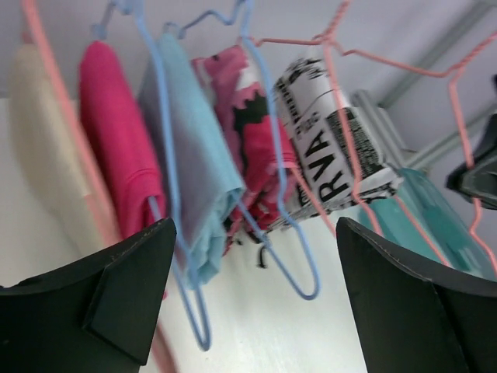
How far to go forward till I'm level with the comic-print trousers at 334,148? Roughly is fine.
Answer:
22 centimetres
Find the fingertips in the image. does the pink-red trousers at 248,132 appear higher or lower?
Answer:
higher
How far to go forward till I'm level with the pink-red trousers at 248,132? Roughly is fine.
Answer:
22 centimetres
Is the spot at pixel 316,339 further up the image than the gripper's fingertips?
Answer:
no
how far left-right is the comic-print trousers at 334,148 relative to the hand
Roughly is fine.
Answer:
10 centimetres to the right
